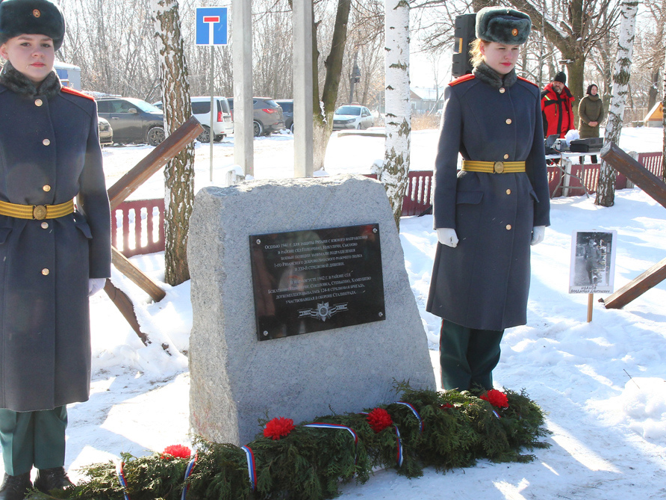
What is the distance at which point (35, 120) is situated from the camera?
2538mm

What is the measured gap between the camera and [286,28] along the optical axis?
4179 centimetres

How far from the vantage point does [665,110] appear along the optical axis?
11904 millimetres

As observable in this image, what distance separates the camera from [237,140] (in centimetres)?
742

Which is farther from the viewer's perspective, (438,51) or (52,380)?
(438,51)

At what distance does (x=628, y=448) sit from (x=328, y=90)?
11.6m

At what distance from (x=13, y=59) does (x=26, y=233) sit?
2.06 ft

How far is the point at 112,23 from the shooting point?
3522 centimetres

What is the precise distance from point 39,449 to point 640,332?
374 centimetres

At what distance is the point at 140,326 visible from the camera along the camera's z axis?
4.64 m

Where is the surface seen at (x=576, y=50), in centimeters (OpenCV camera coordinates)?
(571, -466, 1653)

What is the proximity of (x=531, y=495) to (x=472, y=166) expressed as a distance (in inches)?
60.2

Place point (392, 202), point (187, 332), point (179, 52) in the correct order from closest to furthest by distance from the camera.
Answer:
point (187, 332) → point (179, 52) → point (392, 202)

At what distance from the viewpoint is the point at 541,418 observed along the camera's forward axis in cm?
337

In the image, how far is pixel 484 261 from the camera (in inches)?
133

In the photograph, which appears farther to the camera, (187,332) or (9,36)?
(187,332)

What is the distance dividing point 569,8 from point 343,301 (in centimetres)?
1612

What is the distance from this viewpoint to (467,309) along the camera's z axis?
341 cm

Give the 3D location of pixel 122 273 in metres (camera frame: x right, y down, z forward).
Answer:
(-1.48, 0.16, 4.84)

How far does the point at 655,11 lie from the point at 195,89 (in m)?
23.9

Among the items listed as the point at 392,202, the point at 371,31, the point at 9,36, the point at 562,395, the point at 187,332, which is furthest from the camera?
the point at 371,31

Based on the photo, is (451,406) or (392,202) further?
(392,202)

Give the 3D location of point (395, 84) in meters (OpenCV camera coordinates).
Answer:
(0.62, -1.66, 7.04)
